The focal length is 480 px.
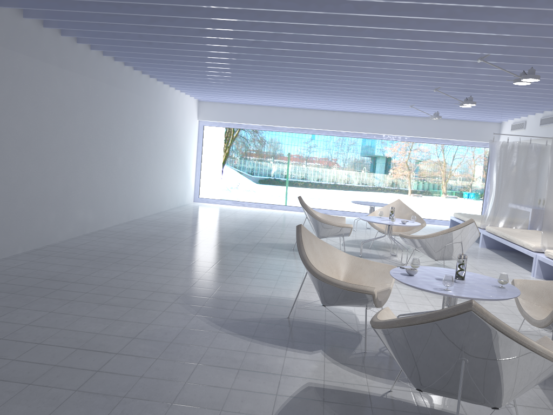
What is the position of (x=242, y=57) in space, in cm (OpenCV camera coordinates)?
(-43, -190, 606)

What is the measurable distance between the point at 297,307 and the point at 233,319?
67 cm

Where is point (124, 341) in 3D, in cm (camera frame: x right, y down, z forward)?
(-98, 86, 308)

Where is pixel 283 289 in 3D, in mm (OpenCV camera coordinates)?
(65, 792, 4608)

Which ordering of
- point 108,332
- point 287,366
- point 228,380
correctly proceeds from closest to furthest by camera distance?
point 228,380, point 287,366, point 108,332

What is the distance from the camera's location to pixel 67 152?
5946 mm

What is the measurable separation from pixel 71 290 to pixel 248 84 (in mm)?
5155

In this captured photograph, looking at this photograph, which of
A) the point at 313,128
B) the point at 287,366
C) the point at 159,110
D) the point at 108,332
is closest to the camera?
the point at 287,366

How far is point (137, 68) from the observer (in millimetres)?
7643

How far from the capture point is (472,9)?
12.3 feet

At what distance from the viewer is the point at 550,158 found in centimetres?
602

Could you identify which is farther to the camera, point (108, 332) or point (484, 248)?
point (484, 248)

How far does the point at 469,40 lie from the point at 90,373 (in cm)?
415

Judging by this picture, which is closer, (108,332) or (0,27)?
(108,332)

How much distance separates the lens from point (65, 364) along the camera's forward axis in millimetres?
2701

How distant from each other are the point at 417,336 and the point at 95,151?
569 centimetres

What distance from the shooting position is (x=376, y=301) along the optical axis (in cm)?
316

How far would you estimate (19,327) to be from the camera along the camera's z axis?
317 cm

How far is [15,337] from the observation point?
3.01 meters

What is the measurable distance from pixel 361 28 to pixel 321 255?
7.38 ft

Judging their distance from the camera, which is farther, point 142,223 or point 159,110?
point 159,110

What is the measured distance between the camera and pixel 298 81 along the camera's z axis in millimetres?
7731

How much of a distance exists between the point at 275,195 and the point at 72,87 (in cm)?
788
